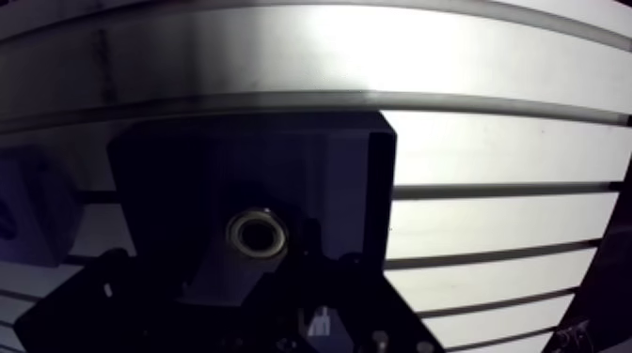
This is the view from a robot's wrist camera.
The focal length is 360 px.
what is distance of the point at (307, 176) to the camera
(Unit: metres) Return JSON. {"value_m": 0.176}
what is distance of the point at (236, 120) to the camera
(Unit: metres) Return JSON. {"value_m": 0.158}
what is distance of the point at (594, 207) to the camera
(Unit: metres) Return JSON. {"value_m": 0.199}
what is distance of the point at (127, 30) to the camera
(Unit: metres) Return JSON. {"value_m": 0.145}
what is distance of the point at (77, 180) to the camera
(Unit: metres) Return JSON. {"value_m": 0.180}
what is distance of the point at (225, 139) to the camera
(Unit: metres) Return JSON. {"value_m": 0.167}
